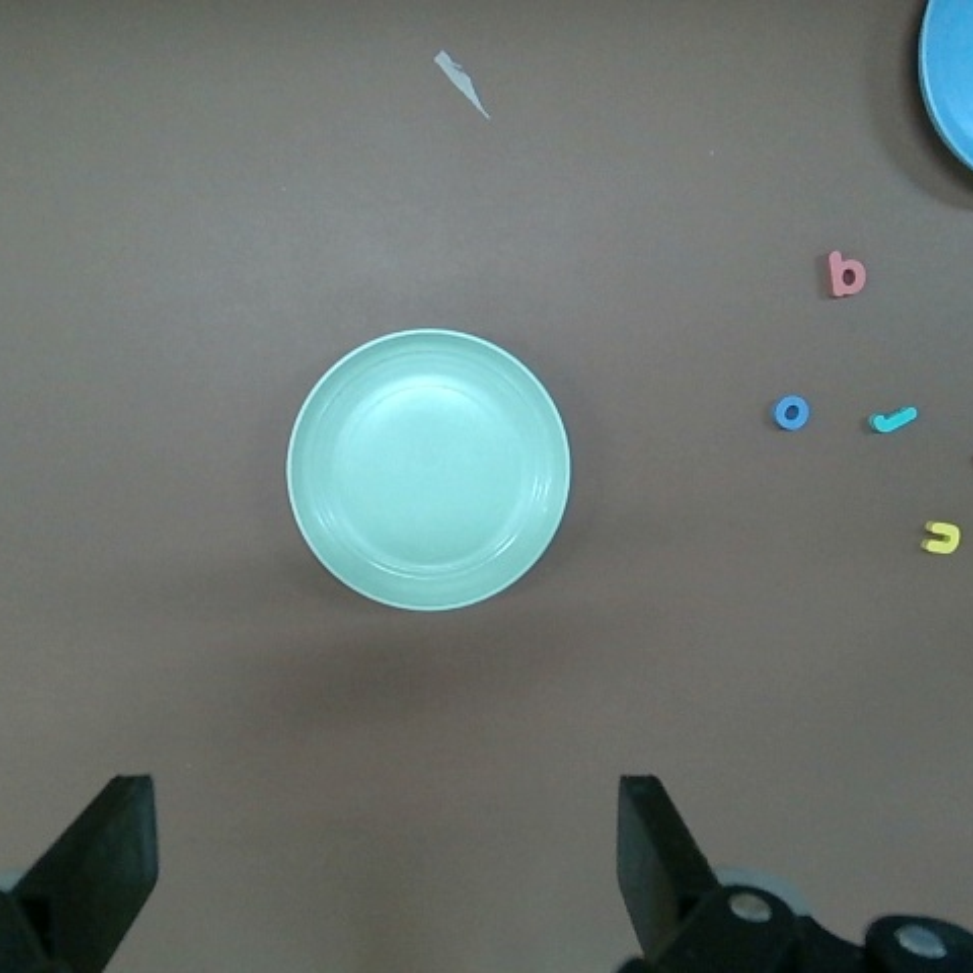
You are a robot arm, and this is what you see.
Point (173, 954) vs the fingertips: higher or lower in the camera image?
In the camera image, point (173, 954) appears lower than the fingertips.

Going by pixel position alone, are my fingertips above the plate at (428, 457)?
No.

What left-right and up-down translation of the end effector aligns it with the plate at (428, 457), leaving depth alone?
0.3 cm to the right and 5.4 cm up.

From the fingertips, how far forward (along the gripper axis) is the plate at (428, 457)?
Around 40.9 cm forward.

